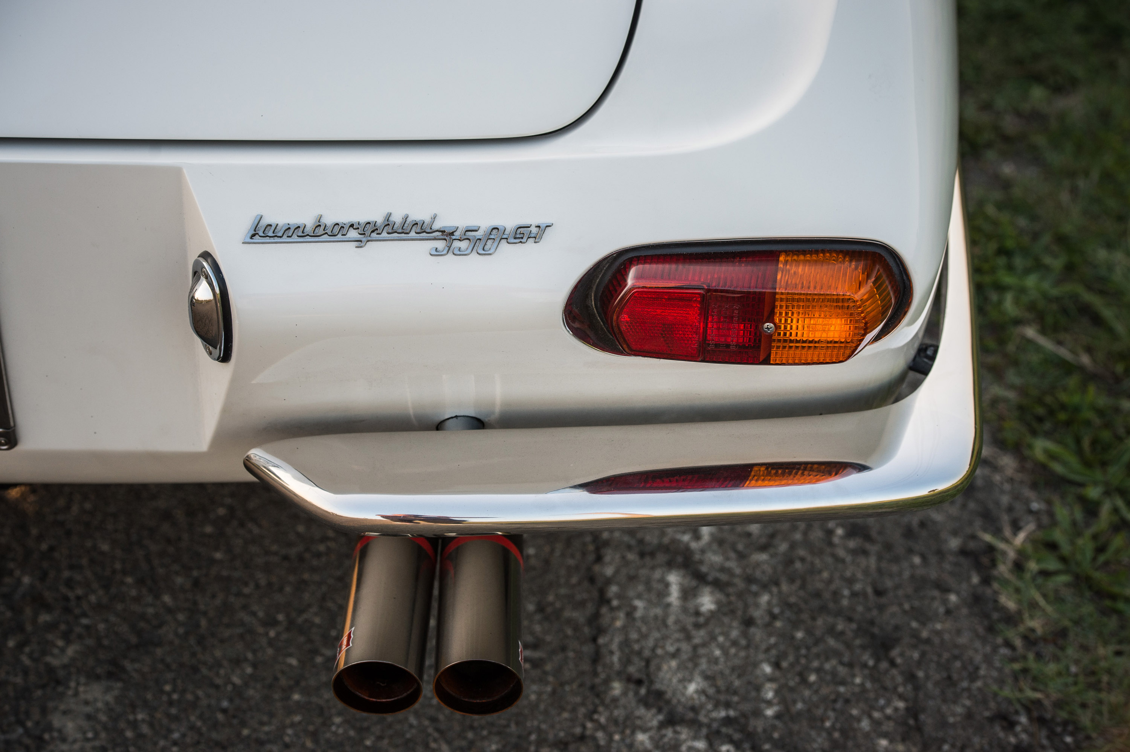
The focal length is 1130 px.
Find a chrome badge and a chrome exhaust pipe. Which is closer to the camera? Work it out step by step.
Chrome badge: at (399, 232), depth ~ 75.9 cm
Chrome exhaust pipe: at (385, 623), depth ~ 85.3 cm
Depths: 75.9 < 85.3
Answer: chrome badge
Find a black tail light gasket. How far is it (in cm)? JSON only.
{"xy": [600, 275], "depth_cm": 77.0}
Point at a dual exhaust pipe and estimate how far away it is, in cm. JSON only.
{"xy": [458, 628], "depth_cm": 84.3}
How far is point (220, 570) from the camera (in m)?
1.180
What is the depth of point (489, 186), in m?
0.766
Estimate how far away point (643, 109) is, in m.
0.781
